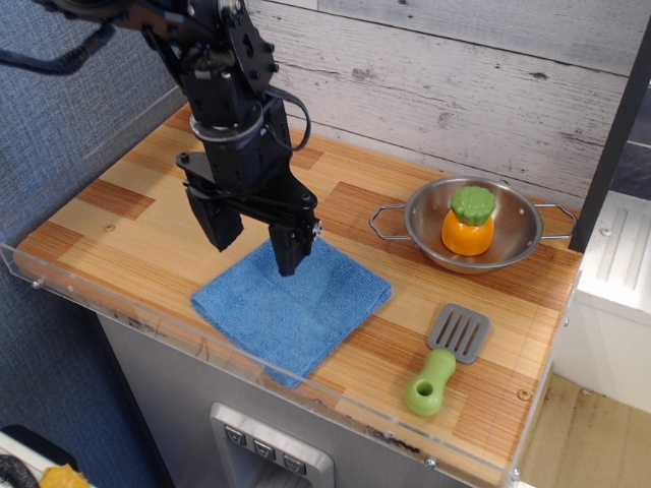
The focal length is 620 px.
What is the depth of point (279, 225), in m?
0.360
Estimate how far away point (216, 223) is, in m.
0.407
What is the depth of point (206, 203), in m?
0.392
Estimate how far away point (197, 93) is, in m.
0.317
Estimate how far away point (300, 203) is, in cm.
34.9
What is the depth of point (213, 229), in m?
0.406
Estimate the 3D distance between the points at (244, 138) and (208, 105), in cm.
2.5
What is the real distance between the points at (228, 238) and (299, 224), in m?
0.080
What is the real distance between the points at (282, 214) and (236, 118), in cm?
6.6
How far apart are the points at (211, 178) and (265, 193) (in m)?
0.039
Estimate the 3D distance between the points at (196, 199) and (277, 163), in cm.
5.9
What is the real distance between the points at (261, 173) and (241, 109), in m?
0.049
